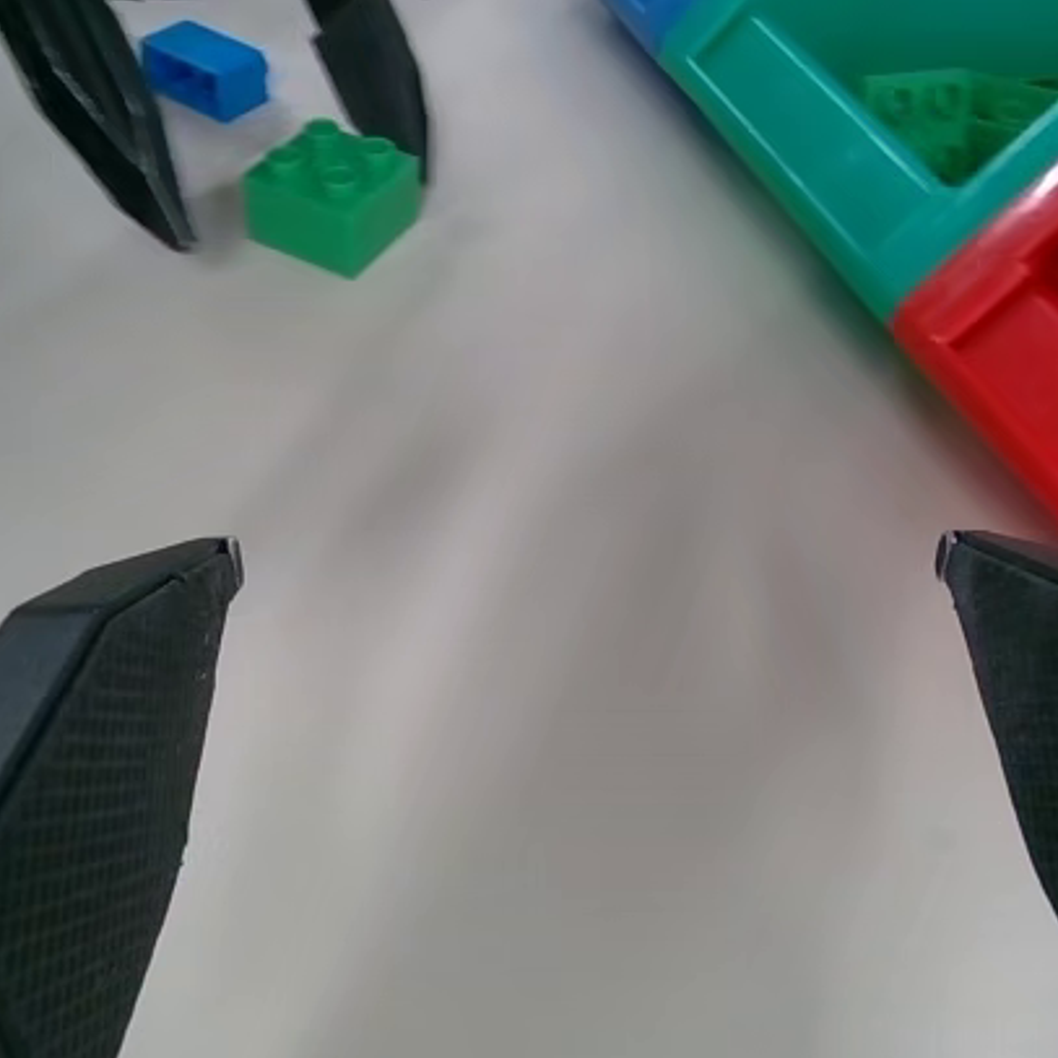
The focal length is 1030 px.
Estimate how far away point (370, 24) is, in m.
0.27
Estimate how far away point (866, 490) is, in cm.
22.3
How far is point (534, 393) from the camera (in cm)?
23.8
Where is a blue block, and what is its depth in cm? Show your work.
Location: (206, 71)
Edge pixels: (189, 104), (220, 33)
Size in pixels = √((220 - 189)² + (104 - 33)²) = 77 px
True size ≈ 2.3 cm
Depth = focal length · true size / size in pixels = 1030 · 2.3 / 77 = 30.8 cm
